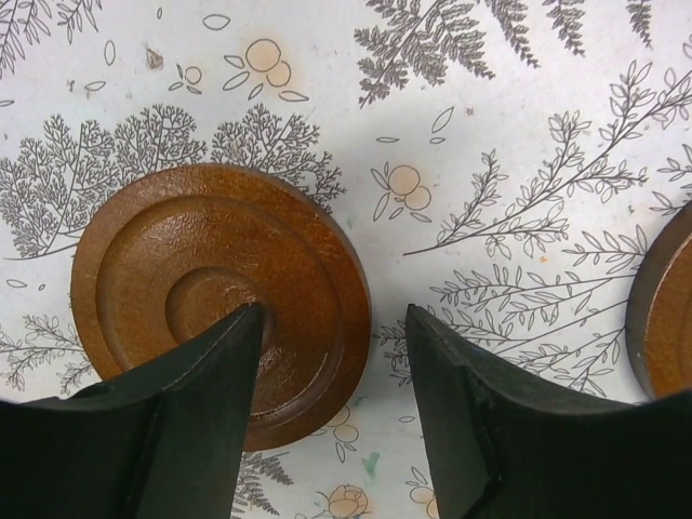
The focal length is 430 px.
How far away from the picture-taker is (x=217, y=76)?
0.450 feet

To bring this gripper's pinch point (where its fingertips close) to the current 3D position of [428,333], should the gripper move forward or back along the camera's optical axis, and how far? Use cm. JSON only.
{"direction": "back", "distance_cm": 3.5}

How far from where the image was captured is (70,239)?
6.34 inches

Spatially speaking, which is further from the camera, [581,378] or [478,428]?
[581,378]

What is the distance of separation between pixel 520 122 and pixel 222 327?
0.11 m

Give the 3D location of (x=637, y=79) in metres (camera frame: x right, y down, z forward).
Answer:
(0.087, -0.054, 0.122)

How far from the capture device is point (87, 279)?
0.15 m

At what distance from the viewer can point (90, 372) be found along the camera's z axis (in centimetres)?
17.8

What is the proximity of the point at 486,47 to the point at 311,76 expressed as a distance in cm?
5.3

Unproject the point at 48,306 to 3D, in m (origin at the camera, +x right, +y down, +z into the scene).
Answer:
(-0.118, 0.018, 0.171)

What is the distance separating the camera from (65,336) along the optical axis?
17.4 cm

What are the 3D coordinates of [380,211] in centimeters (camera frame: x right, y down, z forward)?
(1.4, -1.7, 14.3)

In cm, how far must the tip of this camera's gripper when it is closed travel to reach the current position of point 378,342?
2.1

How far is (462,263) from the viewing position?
0.14 meters

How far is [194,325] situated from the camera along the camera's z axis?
0.16 meters

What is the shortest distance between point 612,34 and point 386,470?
0.556 ft

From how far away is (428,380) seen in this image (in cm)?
11.3

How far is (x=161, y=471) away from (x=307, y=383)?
3.60 inches

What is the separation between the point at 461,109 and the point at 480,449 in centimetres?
9.9

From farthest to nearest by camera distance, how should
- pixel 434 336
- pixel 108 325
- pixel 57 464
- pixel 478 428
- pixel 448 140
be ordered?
pixel 108 325 > pixel 448 140 > pixel 434 336 > pixel 478 428 > pixel 57 464

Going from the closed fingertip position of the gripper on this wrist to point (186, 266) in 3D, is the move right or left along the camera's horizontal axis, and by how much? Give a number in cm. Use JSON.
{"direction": "left", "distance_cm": 5.1}

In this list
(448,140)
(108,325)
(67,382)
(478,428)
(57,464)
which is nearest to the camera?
(57,464)

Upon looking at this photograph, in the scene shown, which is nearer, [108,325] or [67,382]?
[108,325]

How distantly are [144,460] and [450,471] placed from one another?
6.4 cm

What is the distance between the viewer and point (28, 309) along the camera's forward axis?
0.567ft

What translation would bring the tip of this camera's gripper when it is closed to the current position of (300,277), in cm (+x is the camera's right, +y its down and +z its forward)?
(-1.1, -1.3, -0.5)
